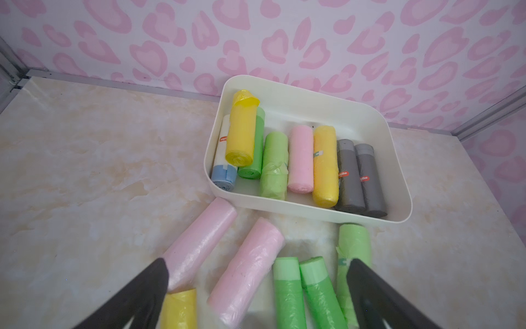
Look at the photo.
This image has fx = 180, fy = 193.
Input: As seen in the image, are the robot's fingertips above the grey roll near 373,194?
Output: no
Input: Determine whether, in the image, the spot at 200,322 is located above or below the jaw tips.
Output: below
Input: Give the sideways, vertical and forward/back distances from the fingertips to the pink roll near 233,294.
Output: 3.1 centimetres to the left; 15.9 centimetres down; 7.8 centimetres forward
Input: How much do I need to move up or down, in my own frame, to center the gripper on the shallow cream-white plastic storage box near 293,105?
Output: 0.8 centimetres up
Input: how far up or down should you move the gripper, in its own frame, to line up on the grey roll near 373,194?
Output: 11.9 centimetres down
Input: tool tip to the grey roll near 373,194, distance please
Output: 33.9 centimetres
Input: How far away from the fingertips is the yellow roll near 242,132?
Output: 24.0 centimetres
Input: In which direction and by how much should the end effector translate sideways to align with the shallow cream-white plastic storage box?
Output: 8.5 centimetres to the right
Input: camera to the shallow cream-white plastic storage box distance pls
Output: 43.4 centimetres
